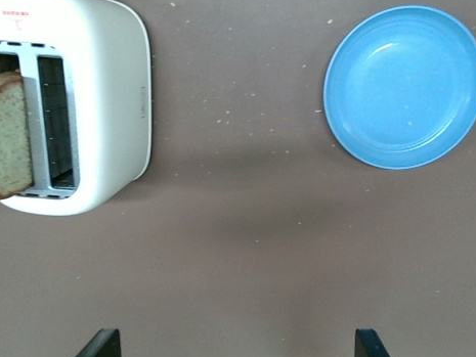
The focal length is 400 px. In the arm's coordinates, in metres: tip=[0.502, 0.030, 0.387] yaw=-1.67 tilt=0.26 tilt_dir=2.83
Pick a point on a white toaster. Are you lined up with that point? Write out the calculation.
White toaster: pixel (98, 91)
Where the gripper would land: (271, 134)
Offset right in the image ≈ -0.157 m
Offset up in the image ≈ 0.077 m
Image right, in the arm's axes = (cos(yaw), sin(yaw)) = (cos(-1.67), sin(-1.67)) = (-0.099, -0.995)
Image up, in the arm's axes = (-sin(yaw), cos(yaw)) = (0.995, -0.099)
Move = offset right * image right + offset up * image up = -0.157 * (-0.099, -0.995) + 0.077 * (0.995, -0.099) = (0.092, 0.149) m
Target = tip + move = (0.502, 0.030) + (0.092, 0.149) = (0.594, 0.179) m
Distance to move = sqrt(0.092^2 + 0.149^2) = 0.175 m
Lined up (within 0.02 m)? 0.175 >= 0.02, so no
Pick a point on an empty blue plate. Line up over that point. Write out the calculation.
Empty blue plate: pixel (404, 85)
Where the gripper would land: (271, 134)
Offset right in the image ≈ 0.172 m
Offset up in the image ≈ 0.063 m
Image right, in the arm's axes = (cos(yaw), sin(yaw)) = (cos(-1.67), sin(-1.67)) = (-0.099, -0.995)
Image up, in the arm's axes = (-sin(yaw), cos(yaw)) = (0.995, -0.099)
Move = offset right * image right + offset up * image up = 0.172 * (-0.099, -0.995) + 0.063 * (0.995, -0.099) = (0.046, -0.177) m
Target = tip + move = (0.502, 0.030) + (0.046, -0.177) = (0.548, -0.147) m
Distance to move = sqrt(0.046^2 + (-0.177)^2) = 0.183 m
Lined up before the move (within 0.02 m)? 0.183 >= 0.02, so no
